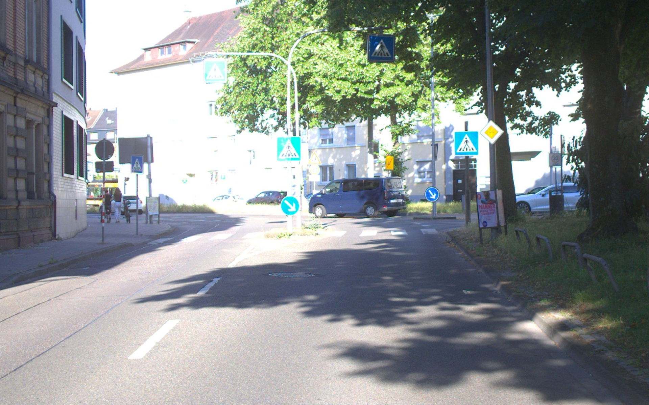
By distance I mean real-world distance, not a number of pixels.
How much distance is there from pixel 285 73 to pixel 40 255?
42156mm

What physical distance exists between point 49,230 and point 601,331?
23.8 meters

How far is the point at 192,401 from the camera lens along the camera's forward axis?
8.13 meters

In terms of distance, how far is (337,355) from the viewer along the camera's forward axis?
34.6 ft

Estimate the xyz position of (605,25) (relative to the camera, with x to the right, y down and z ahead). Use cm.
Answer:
(504, -306, 2065)

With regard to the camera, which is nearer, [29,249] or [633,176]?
[633,176]

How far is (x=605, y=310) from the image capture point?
1268 centimetres

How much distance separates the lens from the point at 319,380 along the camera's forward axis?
29.9 feet

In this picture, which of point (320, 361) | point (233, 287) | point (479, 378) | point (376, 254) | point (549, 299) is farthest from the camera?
point (376, 254)

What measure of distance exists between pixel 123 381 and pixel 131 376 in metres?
0.27

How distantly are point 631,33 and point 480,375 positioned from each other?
13601 mm

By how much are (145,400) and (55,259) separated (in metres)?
17.5

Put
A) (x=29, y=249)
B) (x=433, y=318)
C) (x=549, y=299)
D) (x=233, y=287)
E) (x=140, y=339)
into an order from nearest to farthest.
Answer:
1. (x=140, y=339)
2. (x=433, y=318)
3. (x=549, y=299)
4. (x=233, y=287)
5. (x=29, y=249)

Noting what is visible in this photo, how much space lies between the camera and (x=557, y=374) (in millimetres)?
9646

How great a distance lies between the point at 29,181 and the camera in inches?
1200

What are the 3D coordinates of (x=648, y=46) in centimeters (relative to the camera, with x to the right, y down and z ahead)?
(624, -290, 2219)

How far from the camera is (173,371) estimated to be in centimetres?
936

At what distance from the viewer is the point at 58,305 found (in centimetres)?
1525

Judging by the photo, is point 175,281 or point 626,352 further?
point 175,281

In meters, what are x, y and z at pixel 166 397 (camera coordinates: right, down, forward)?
(-1.12, 1.41, 8.29)

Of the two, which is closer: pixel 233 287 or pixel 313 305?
pixel 313 305

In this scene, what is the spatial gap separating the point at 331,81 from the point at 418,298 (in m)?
47.0

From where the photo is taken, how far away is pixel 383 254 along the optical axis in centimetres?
2605
